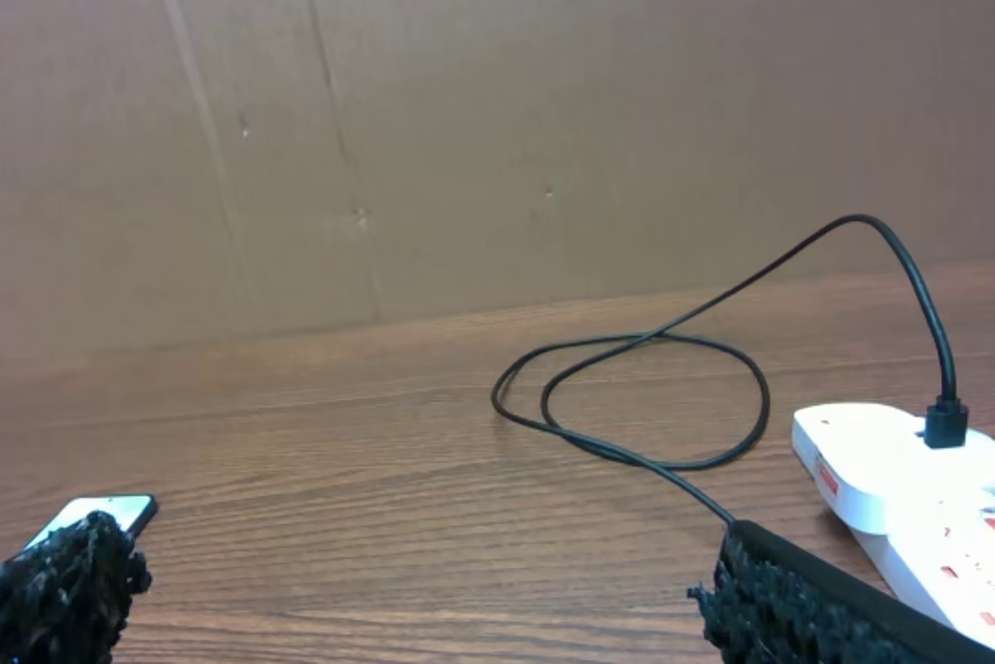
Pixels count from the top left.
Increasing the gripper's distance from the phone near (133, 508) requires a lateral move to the right.
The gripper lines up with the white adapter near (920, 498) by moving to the right.
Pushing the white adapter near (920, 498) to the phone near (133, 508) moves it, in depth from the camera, farther
